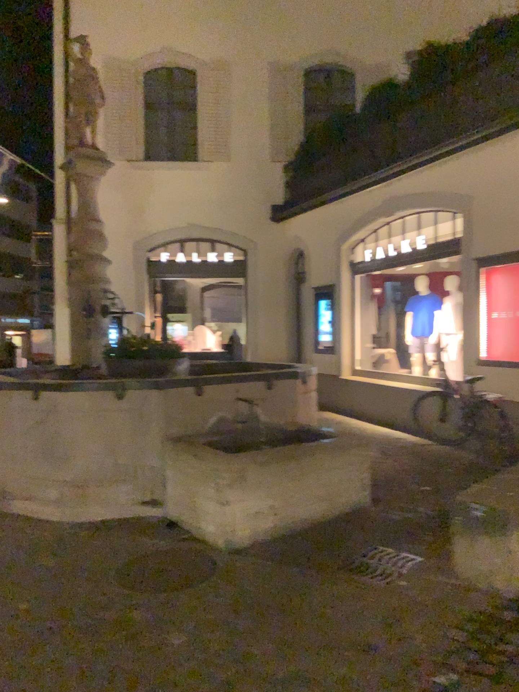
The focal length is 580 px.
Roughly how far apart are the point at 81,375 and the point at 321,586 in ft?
8.28

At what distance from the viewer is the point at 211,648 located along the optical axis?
277 centimetres

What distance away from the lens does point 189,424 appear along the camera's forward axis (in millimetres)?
4906

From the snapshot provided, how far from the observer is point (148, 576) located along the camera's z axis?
140 inches

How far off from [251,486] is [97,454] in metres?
1.42

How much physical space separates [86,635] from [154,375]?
221cm

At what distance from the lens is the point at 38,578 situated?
3.57 meters

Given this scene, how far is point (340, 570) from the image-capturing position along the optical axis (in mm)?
3590

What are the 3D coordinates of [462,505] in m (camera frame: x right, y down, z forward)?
(1.22, 1.00, 3.45)

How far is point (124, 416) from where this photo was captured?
470 centimetres

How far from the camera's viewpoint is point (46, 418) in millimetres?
4656

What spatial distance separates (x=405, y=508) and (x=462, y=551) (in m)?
0.76

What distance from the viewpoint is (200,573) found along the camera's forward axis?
3.57 m

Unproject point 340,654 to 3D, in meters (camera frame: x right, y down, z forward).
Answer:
(0.38, 1.47, 2.69)

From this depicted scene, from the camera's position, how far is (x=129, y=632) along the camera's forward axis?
292cm

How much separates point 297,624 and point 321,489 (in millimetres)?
1434

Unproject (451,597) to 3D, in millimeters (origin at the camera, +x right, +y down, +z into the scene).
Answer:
(1061, 1423, 3176)
